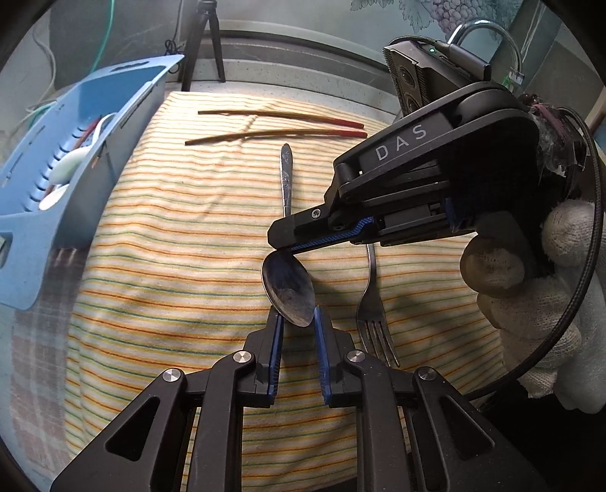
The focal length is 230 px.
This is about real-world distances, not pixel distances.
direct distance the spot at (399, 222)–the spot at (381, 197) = 2 inches
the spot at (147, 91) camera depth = 6 inches
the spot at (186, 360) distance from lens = 4 inches
